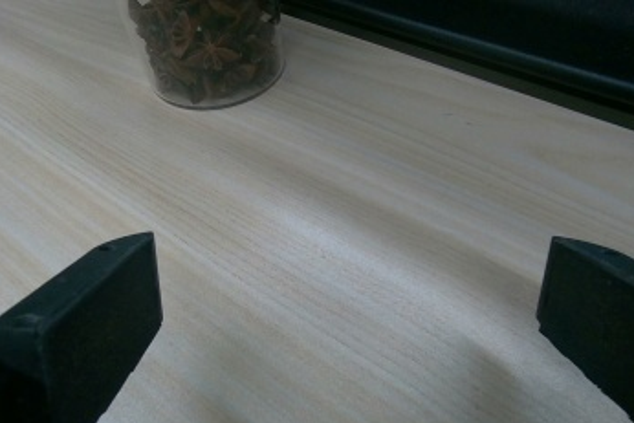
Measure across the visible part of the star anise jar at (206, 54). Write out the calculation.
True span ≈ 5.7 cm
Edge pixels: (143, 54), (281, 54)
Apparent span = 281 − 143 = 138 px
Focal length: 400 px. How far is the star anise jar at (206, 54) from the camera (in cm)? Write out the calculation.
Depth = focal length × true span / apparent span = 400 × 5.7 / 138 = 16.5 cm
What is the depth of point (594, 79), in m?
0.15
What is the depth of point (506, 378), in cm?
10.3
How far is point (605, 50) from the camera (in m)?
0.16
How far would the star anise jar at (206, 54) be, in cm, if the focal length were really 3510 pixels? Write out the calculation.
Depth = focal length × true span / apparent span = 3510 × 5.7 / 138 = 145.0 cm
